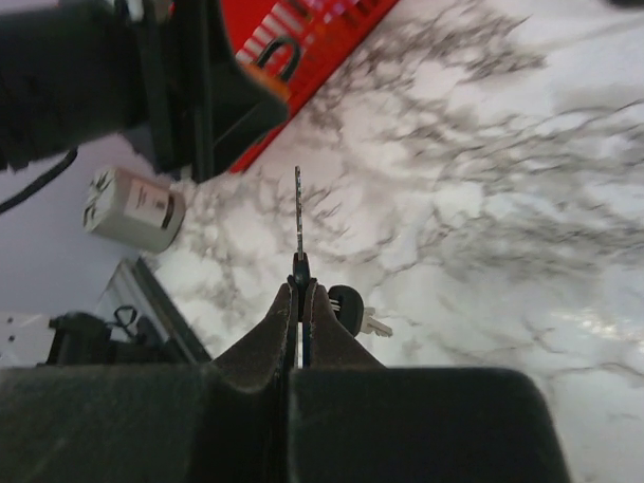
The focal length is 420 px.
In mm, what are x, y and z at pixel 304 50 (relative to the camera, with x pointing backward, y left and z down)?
(-460, 20, -213)

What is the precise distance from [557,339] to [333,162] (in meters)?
0.28

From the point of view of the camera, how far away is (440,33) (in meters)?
0.40

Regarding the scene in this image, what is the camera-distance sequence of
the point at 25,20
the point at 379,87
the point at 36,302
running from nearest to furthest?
the point at 25,20
the point at 379,87
the point at 36,302

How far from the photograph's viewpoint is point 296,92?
0.50 m

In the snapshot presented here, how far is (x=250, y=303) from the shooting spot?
1.501 ft

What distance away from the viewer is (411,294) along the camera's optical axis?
0.32m

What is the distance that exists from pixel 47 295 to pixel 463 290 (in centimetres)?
71.3

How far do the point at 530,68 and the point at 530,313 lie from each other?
0.19 m

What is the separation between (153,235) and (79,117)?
1.561 ft

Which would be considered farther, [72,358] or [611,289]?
[72,358]

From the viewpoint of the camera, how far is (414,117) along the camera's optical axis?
1.264 ft

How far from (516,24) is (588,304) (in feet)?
0.79

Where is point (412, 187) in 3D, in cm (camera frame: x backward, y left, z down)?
(-35.8, -7.8, -4.6)

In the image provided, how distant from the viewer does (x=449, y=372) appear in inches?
1.32

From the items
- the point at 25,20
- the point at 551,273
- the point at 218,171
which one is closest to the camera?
the point at 25,20

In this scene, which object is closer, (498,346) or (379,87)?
(498,346)

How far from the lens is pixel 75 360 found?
0.44m

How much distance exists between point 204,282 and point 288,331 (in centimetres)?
46.3

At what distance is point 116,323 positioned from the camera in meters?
0.66

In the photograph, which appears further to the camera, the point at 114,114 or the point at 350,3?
the point at 350,3

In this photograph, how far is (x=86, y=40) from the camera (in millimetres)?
165

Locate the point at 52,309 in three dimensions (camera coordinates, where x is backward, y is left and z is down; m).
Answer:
(-0.724, 0.474, 0.119)
